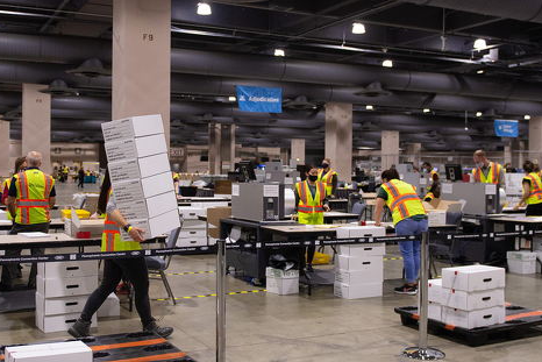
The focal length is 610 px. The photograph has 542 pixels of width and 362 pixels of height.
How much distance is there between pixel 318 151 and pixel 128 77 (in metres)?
49.3

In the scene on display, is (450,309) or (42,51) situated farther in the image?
(42,51)

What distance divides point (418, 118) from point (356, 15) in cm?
2004

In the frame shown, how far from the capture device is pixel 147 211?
4.96 meters

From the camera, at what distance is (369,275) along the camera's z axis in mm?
7615

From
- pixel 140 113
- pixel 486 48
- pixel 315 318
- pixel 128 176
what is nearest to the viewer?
pixel 128 176

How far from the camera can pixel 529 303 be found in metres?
7.20

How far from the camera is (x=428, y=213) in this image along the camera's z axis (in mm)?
9544

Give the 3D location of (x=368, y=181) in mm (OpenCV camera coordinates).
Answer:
(4113, -5, 25833)

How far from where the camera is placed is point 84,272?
5922 millimetres

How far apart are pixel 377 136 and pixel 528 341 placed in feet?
125

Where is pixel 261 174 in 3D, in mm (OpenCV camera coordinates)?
(-165, -119, 10194)

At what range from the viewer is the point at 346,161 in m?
22.0

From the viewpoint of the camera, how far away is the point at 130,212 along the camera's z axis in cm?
504

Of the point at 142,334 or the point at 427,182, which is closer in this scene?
the point at 142,334

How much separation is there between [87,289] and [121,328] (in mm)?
507

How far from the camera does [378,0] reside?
434 inches

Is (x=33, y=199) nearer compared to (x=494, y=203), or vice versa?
(x=33, y=199)

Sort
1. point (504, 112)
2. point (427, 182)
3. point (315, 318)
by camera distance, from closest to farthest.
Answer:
point (315, 318), point (427, 182), point (504, 112)

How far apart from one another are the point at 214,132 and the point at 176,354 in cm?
2832

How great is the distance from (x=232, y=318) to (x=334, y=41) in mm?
9581

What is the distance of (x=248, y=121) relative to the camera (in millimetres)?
30881

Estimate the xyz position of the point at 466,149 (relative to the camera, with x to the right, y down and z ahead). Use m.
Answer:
(16.83, -2.71, 52.37)
